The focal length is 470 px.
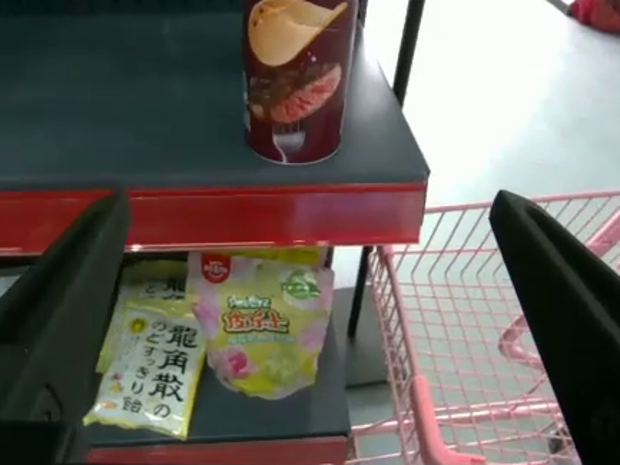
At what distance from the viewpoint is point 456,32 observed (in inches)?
107.96

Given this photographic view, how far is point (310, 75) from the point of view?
25.4 cm

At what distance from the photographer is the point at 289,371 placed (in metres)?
0.588

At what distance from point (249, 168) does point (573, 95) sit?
2.507 m

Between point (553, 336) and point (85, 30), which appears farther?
point (85, 30)

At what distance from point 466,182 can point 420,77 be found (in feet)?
2.485

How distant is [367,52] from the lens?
0.414m

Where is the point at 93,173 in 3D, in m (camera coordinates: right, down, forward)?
(-0.134, -0.036, 0.278)

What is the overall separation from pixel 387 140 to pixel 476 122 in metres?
1.984

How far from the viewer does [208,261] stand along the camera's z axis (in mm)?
534

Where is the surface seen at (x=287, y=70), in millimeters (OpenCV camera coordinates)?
(-13, -88, 253)

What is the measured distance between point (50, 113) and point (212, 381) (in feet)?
1.368

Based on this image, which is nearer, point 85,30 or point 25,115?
point 25,115

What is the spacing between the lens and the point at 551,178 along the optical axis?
1.907m

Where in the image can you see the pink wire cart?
(427, 421)

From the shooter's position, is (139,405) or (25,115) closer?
(25,115)

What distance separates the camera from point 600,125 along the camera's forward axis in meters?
2.189

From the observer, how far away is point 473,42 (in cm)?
266.3
